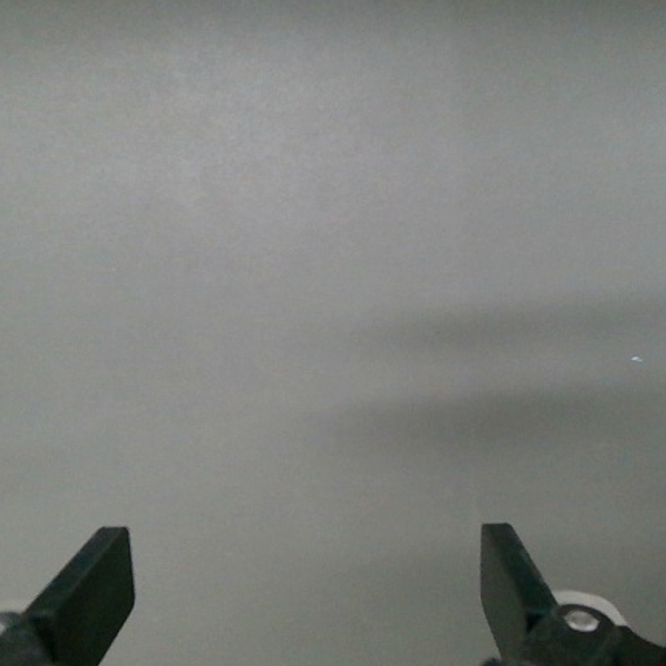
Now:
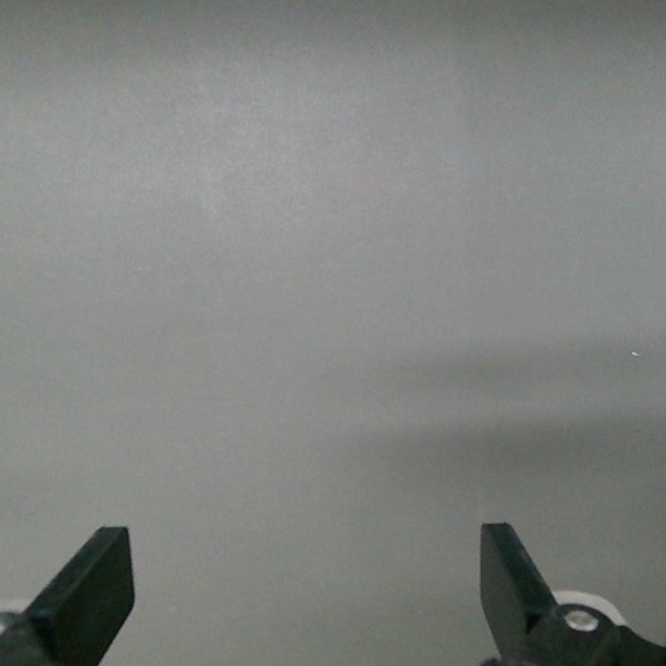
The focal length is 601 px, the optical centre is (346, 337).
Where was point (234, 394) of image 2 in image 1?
[217, 401]
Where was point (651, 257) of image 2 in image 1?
[654, 256]
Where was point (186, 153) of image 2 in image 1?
[161, 145]
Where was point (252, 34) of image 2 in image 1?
[231, 15]
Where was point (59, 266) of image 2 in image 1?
[27, 267]
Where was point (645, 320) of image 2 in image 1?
[646, 322]
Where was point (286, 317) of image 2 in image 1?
[271, 320]
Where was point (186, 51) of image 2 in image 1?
[159, 33]
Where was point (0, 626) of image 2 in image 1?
on the gripper
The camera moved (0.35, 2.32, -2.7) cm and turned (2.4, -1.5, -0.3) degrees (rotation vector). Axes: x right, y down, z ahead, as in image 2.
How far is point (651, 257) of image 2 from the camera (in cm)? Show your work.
Match in image 1: (654, 256)
Lens distortion: small
Corrected for the turn = (654, 256) rotated by (-2.4, 1.5, 0.3) degrees = (673, 282)
Parallax in y = 282 - 257 = 25 px
Pixels from centre = 282 - 337 = -55 px
Depth = (focal length · move down - pixels from centre · move ahead) / parallax = (601 · 2.32 - (-55) · (-2.7)) / 25 = (1394.32 - 148.5) / 25 = 1245.82 / 25 = 49.8 cm
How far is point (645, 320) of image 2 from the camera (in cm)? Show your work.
Match in image 1: (646, 322)
Lens distortion: small
Corrected for the turn = (646, 322) rotated by (-2.4, 1.5, 0.3) degrees = (666, 349)
Parallax in y = 349 - 320 = 29 px
Pixels from centre = 349 - 337 = 12 px
Depth = (focal length · move down - pixels from centre · move ahead) / parallax = (601 · 2.32 - 12 · (-2.7)) / 29 = (1394.32 - (-32.4)) / 29 = 1426.72 / 29 = 49.2 cm
